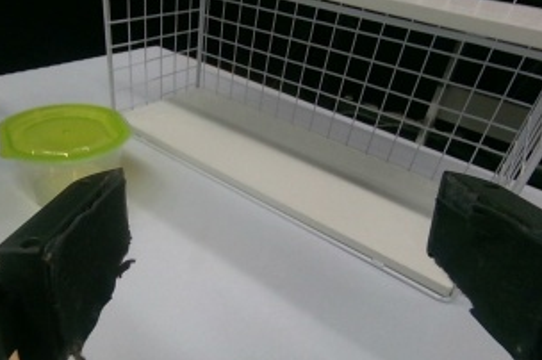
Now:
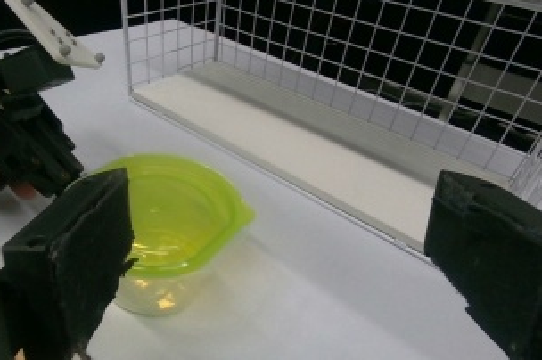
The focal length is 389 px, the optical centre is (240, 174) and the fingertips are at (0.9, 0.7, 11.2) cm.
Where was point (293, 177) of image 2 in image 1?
[274, 200]
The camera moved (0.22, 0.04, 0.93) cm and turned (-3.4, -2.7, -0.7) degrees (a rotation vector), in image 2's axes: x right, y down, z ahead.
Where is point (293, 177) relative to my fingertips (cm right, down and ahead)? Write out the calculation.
Same point in image 1: (274, 200)
Lens distortion: small
Without the rotation = (274, 200) rotated by (3.4, 2.7, 0.7) degrees = (292, 177)
Parallax in x = 292 - 293 = -1 px, too small to triangulate
Depth by eye ≈ 35.8 cm
Right of the camera = (x - centre x) * depth / focal length = (293 - 240) * 35.8 / 389 = 4.9 cm
Down from the camera = (y - centre y) * depth / focal length = (177 - 174) * 35.8 / 389 = 0.3 cm
Offset = (right, down, depth) - fingertips = (4.9, 0.3, 35.8) - (0.9, 0.7, 11.2) = (4.0, -0.4, 24.6) cm
Between the fingers? no
